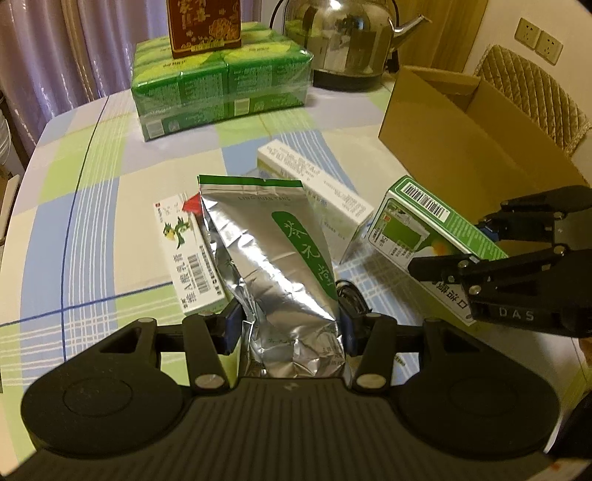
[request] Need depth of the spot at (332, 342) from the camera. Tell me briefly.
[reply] Around 4.4 inches.
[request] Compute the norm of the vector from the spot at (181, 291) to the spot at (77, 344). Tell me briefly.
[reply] 5.1 inches
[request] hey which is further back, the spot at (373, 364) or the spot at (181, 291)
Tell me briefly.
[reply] The spot at (181, 291) lies farther out.
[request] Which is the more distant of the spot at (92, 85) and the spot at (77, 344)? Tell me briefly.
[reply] That's the spot at (92, 85).
